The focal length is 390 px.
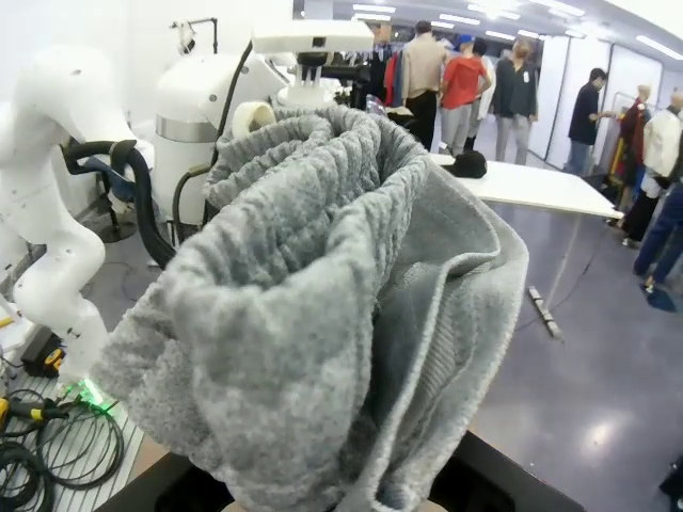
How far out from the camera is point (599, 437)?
145.1cm

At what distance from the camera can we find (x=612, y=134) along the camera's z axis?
3731 mm

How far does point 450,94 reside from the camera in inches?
132.12

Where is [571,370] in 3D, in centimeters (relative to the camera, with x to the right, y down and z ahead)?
(127.1, 57.6, 182.8)

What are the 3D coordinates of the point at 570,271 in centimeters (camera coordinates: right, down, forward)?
(179.0, 3.8, 267.1)

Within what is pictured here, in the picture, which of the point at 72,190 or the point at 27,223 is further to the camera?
the point at 72,190

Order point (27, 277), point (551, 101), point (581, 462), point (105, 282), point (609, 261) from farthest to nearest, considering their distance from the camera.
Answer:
point (551, 101)
point (609, 261)
point (105, 282)
point (581, 462)
point (27, 277)

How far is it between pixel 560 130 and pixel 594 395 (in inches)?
172.60

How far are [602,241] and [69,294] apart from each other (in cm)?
396.7

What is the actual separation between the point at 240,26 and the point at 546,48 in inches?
180.27

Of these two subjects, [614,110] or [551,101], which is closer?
[614,110]

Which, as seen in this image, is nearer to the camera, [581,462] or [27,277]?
[27,277]

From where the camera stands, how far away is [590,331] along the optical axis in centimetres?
209.4

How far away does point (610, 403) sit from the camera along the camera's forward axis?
1611 millimetres

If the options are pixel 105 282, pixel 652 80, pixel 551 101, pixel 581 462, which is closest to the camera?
pixel 581 462

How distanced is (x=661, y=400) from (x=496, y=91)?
11.116 feet

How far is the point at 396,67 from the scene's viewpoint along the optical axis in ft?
11.558

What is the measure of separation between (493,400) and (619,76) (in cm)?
452.2

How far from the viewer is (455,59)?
3170 mm

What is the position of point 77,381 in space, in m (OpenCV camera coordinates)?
(-0.614, 0.266, 0.722)

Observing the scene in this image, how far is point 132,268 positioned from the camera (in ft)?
8.041

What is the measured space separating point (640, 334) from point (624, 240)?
1508 millimetres

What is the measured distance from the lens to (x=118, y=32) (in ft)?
8.540
